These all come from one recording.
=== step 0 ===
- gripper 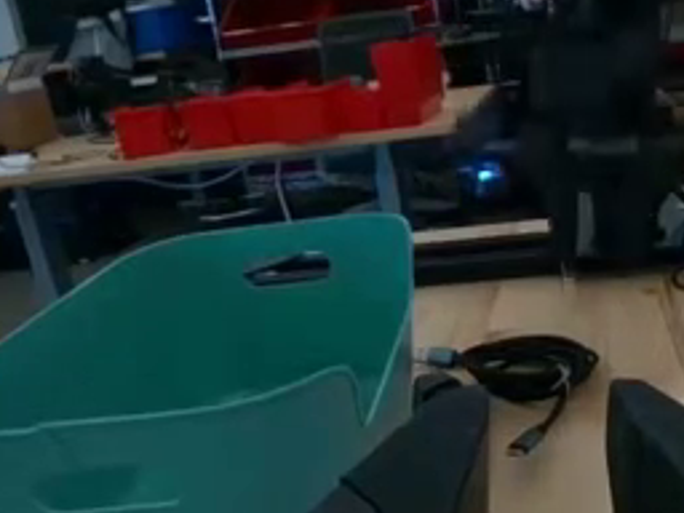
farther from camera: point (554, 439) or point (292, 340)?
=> point (292, 340)
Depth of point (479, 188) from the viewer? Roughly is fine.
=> 10 ft
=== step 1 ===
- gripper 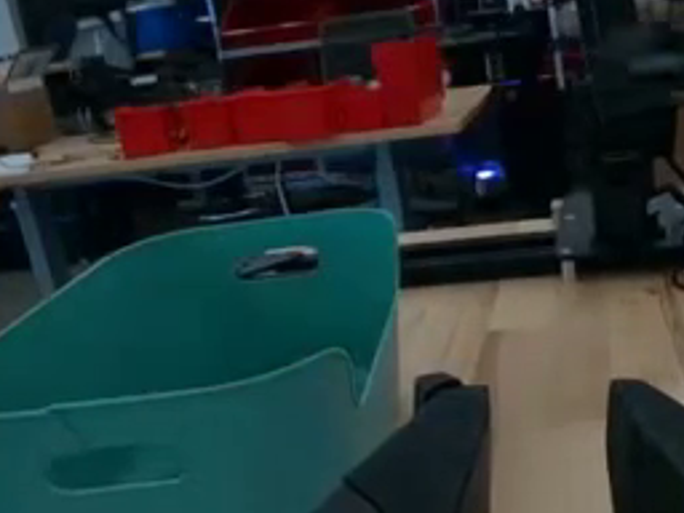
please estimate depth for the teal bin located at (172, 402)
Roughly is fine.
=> 1 ft
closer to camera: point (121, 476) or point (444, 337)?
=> point (121, 476)
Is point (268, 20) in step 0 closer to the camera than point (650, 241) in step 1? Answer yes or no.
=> no
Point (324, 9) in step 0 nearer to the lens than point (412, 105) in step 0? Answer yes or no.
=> no
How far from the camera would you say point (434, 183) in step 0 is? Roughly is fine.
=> 10 ft
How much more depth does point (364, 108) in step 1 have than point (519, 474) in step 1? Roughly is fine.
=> 5 ft
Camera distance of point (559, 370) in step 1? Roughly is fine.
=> 2 ft
